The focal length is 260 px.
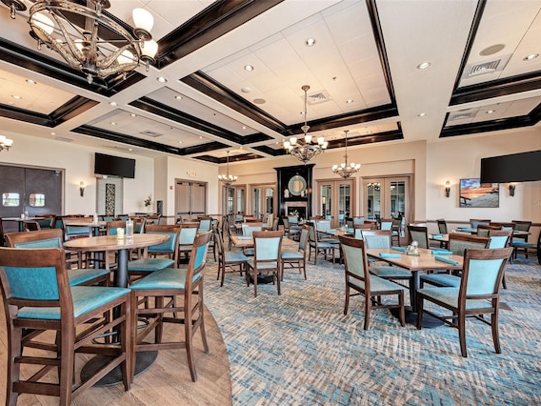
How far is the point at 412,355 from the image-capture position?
2303 millimetres

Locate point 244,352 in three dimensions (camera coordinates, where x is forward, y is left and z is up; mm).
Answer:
(2316, 238, -1332)

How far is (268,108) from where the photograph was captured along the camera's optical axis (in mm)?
6056

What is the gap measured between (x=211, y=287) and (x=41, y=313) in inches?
110

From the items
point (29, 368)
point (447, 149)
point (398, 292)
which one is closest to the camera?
point (29, 368)

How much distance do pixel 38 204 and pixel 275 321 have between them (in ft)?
27.5

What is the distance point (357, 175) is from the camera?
9.47 m

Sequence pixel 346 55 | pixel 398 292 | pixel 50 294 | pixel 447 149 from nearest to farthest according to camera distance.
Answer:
pixel 50 294
pixel 398 292
pixel 346 55
pixel 447 149

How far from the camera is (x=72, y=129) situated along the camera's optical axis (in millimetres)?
6731

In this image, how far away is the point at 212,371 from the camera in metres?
2.04

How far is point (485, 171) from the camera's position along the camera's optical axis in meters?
7.36

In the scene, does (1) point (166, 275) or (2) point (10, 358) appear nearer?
(2) point (10, 358)

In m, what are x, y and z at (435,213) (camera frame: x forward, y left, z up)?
(8.24, -5.12, -0.31)

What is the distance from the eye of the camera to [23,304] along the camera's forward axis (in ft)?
4.51

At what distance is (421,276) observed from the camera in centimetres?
316

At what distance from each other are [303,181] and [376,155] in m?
2.94

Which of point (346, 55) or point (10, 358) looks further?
point (346, 55)

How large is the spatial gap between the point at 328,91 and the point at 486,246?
12.0ft

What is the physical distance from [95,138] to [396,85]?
799 cm

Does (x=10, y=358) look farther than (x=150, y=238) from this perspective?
No

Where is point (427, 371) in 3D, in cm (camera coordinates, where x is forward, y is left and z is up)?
(210, -124, -133)

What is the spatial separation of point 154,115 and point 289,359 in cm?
565

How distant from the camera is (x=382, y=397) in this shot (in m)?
1.80
